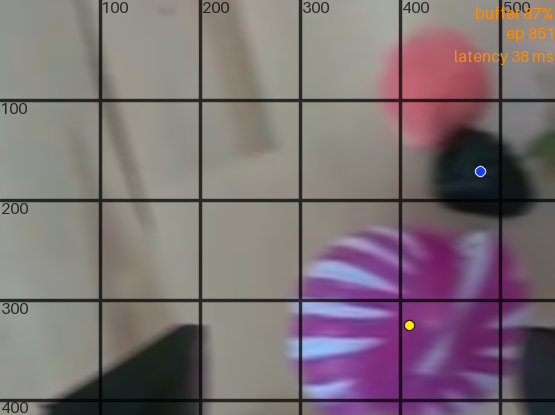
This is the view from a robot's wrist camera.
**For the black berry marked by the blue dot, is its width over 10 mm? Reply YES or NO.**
YES.

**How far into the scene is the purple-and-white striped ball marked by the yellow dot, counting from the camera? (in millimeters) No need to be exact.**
I'd say 161 mm.

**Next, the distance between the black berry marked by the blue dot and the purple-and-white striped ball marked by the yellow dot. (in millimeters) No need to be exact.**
About 47 mm, straight-line.

